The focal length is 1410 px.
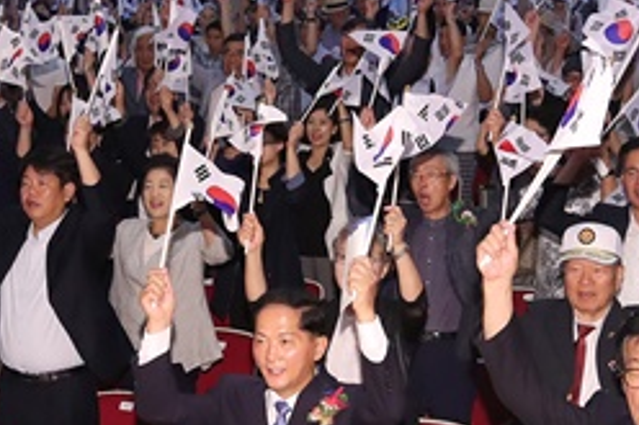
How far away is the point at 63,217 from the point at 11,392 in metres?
0.64

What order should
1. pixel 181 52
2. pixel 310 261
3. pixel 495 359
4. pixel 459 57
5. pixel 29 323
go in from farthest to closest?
pixel 459 57 > pixel 181 52 > pixel 310 261 > pixel 29 323 > pixel 495 359

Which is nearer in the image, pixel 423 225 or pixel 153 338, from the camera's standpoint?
pixel 153 338

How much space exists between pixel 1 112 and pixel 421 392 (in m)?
3.06

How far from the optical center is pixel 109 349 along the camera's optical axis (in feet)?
15.9

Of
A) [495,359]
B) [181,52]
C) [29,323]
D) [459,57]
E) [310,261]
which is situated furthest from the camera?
[459,57]

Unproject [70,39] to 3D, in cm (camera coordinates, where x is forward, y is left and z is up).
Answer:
(807, 143, 100)

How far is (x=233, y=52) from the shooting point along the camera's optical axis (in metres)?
9.17

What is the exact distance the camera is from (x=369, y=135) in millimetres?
4264

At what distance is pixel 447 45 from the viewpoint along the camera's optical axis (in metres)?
10.1

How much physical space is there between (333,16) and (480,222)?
22.0 ft

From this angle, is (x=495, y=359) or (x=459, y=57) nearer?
(x=495, y=359)

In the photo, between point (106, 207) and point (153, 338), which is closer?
point (153, 338)

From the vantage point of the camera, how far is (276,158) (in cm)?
689

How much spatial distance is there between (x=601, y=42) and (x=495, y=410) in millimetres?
1440

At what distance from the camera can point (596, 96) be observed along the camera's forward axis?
3.56 m

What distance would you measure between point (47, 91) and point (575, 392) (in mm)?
5863

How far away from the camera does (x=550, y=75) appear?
342 inches

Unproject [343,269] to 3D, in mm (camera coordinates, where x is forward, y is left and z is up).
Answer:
(3708, -63, -149)

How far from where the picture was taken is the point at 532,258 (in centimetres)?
835

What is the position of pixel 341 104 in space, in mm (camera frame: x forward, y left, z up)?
(7229, -107, 549)

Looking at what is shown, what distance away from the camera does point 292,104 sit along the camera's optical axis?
10.0 meters

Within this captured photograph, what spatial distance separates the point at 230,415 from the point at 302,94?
677 centimetres
